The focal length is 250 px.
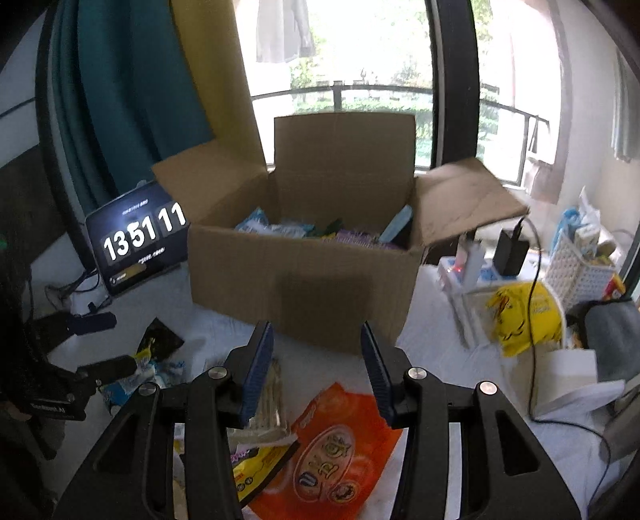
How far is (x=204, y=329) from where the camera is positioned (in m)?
0.311

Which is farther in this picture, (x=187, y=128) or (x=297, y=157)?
(x=297, y=157)

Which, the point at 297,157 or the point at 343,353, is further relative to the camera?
the point at 297,157

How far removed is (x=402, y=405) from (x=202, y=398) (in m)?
0.063

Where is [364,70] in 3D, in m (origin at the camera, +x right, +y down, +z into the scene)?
(0.340, -1.354, 1.335)

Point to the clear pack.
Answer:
[268,404]

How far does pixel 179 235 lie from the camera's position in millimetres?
419

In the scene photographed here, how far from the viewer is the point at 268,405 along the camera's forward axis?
18.1cm

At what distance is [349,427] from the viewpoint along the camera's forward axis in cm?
16.2

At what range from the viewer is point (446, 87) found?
10.73 inches

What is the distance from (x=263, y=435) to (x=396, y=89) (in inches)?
75.04

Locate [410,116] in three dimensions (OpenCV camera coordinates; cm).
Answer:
(15.7, -24.3, 34.0)

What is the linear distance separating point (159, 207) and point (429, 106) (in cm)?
177.7

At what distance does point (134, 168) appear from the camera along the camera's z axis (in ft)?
1.232

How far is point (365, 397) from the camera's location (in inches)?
7.05

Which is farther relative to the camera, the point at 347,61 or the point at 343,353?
the point at 347,61

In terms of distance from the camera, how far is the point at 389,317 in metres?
0.221

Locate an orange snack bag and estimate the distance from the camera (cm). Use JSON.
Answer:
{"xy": [336, 452], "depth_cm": 14.7}

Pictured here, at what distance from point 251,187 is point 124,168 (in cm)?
30.6
